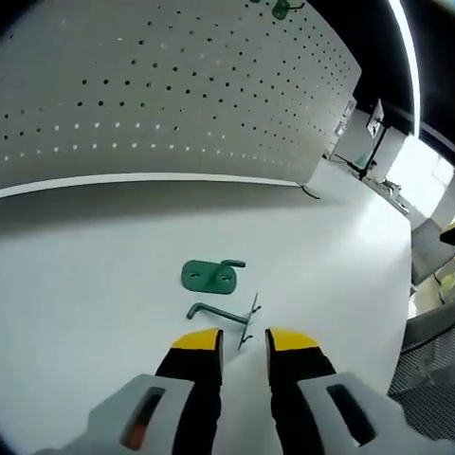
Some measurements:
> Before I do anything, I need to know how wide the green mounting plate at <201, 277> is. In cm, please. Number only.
2.3
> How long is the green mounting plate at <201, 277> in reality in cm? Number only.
4.4
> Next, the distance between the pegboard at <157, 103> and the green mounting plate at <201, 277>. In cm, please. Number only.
20.2
